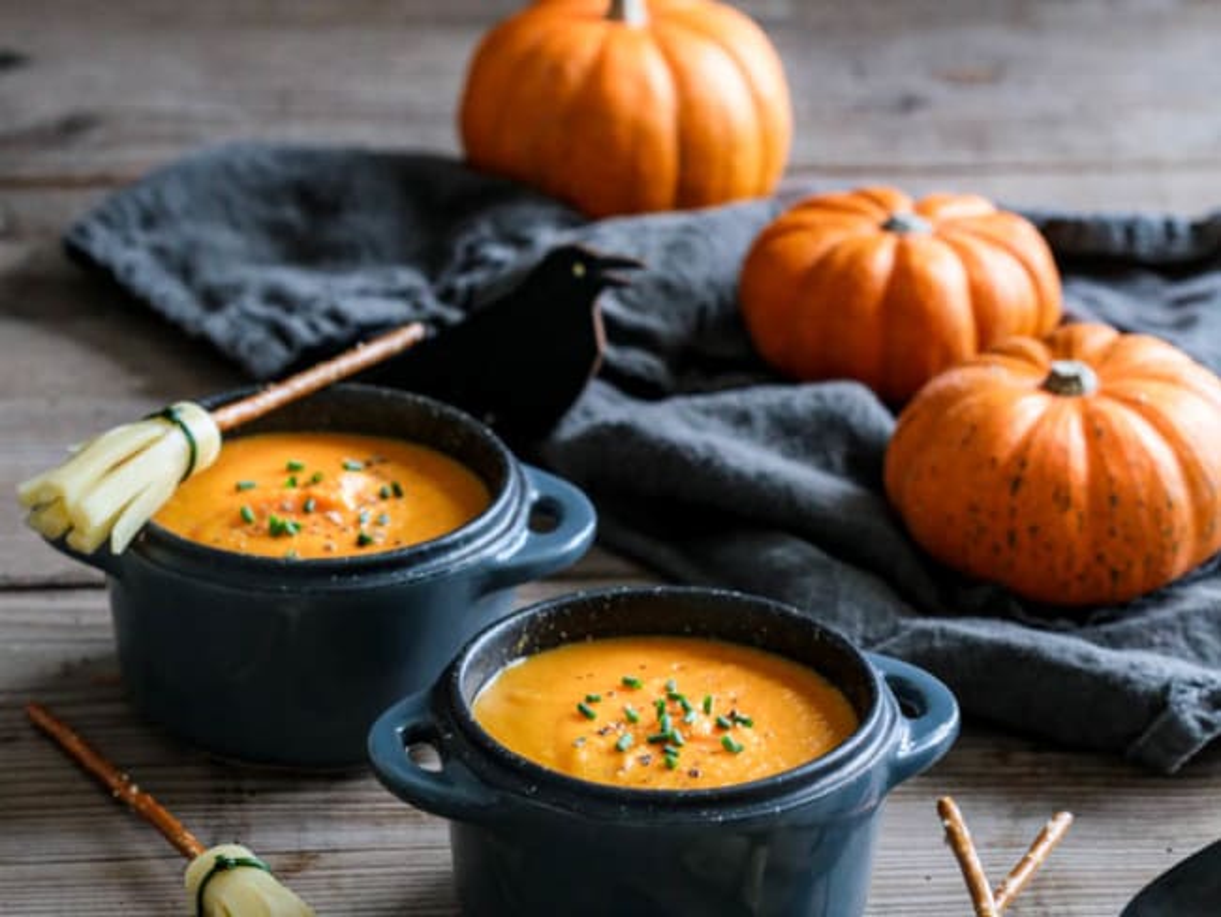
true distance the surface at (91, 592) to the cheese strand broom seen at (168, 455):
0.12 m
depth to the orange pumpkin seen at (895, 286):
0.98 m
the pretzel stick on table seen at (115, 780) depth from viewpoint:
0.78 m
point-to-point distance the orange pumpkin seen at (895, 286)–the pretzel stick on table seen at (115, 780):
0.31 m
camera depth of the cheese strand broom seen at (168, 455):
0.78 m
the surface at (395, 474) camera range:
0.82 m
